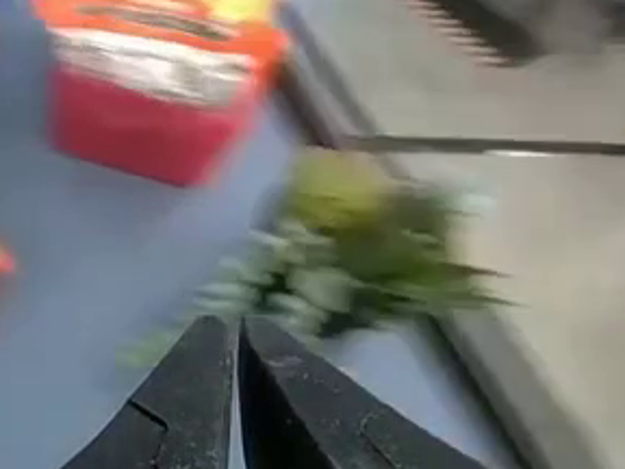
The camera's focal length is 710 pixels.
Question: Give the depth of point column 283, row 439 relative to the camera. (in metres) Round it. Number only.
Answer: 0.08

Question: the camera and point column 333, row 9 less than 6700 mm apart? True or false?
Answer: True.

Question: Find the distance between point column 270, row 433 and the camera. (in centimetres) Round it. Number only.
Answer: 8

